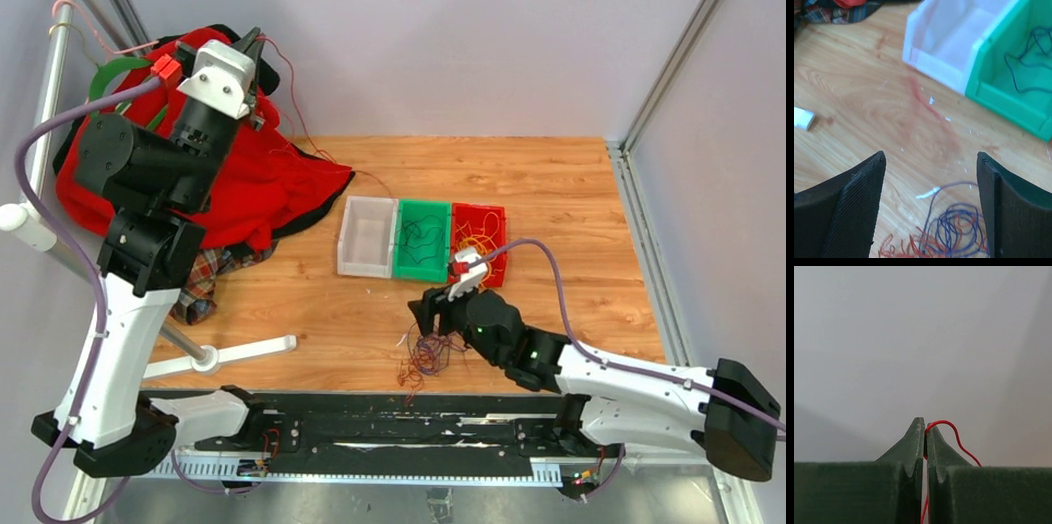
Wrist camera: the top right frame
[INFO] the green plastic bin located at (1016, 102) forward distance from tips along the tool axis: 12.0 cm
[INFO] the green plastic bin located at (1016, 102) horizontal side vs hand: right
